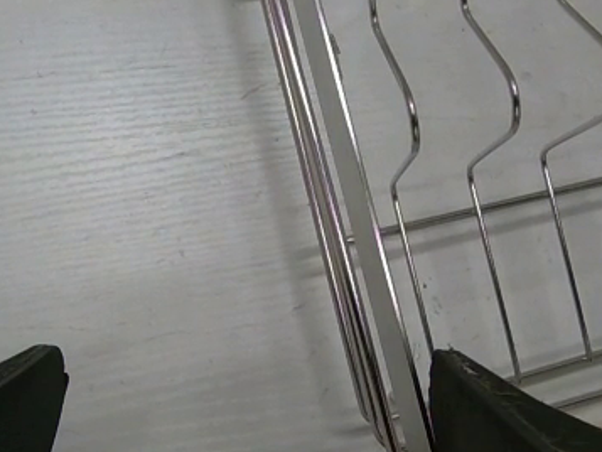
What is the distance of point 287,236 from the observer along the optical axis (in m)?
0.250

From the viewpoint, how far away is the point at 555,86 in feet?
0.934

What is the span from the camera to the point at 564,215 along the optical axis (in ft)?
0.911

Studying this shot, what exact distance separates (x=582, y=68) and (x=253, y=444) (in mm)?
205

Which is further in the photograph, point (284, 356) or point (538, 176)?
point (538, 176)

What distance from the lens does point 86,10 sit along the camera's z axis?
24.4 cm

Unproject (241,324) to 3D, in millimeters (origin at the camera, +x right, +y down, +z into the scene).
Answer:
(-22, 36, 241)

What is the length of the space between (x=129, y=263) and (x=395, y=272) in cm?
10.1

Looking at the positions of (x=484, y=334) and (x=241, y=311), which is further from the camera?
(x=484, y=334)

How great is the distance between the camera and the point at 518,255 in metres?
0.271

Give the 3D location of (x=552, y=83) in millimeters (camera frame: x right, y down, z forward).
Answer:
(103, -58, 285)

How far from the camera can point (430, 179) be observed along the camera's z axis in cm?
26.7

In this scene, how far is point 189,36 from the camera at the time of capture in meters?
0.252

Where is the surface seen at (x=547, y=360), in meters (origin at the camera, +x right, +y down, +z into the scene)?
(0.099, 0.054, 0.268)

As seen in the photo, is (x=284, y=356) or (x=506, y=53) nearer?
(x=284, y=356)

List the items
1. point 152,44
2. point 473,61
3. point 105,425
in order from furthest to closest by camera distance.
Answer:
point 473,61 > point 152,44 > point 105,425

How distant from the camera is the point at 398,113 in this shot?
26.7 cm

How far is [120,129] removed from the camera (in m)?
0.241

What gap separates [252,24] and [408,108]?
6.9 centimetres

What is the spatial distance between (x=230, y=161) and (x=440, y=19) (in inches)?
4.12

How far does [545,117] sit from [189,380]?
7.04 inches

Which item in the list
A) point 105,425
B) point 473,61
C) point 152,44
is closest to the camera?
point 105,425
